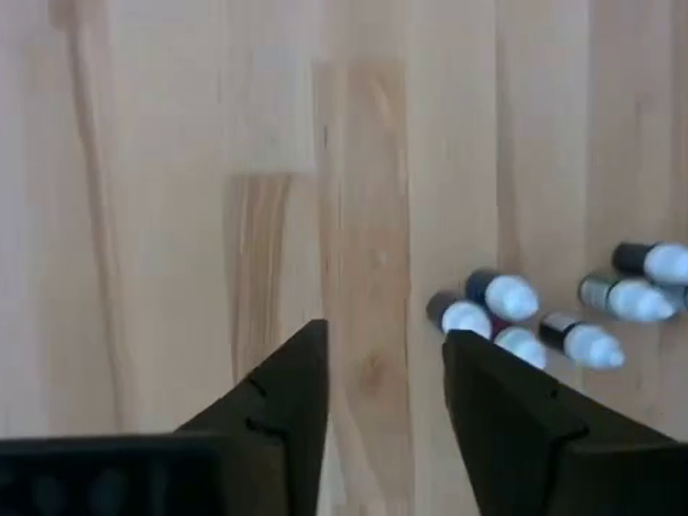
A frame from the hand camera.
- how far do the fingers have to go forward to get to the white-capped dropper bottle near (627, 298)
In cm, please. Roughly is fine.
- About 9 cm along the axis.
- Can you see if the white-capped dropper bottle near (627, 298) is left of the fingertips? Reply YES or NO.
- NO.
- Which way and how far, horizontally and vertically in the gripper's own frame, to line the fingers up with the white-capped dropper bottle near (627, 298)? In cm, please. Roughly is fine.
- You'd move 11 cm to the right and 3 cm down.
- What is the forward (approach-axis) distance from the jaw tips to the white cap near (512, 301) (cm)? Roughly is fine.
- Roughly 8 cm ahead of the tips.
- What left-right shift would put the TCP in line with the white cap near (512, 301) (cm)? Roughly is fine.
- 6 cm to the right or so.
